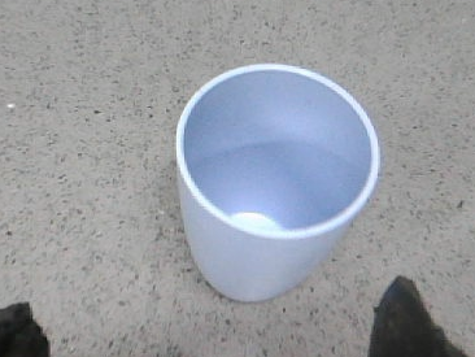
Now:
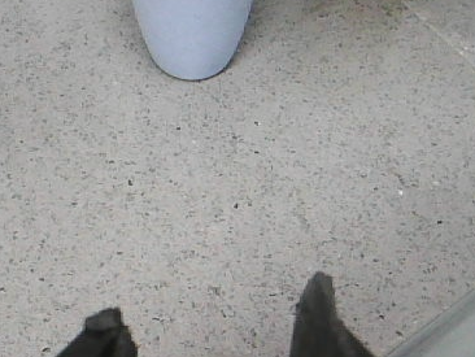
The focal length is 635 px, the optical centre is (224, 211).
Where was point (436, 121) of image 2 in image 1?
out of view
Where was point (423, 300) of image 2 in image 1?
out of view
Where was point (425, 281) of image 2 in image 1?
out of view
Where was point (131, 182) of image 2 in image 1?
out of view
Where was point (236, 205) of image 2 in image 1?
out of view
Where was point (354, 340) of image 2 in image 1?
on the gripper
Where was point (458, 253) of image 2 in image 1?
out of view
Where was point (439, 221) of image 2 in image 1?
out of view
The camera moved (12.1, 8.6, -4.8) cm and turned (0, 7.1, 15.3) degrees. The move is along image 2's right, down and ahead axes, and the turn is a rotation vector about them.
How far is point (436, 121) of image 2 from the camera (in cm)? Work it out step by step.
In image 1: out of view, so can't triangulate
Estimated depth ≈ 39.5 cm
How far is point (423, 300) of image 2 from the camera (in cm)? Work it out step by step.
In image 1: out of view, so can't triangulate
Estimated depth ≈ 33.7 cm
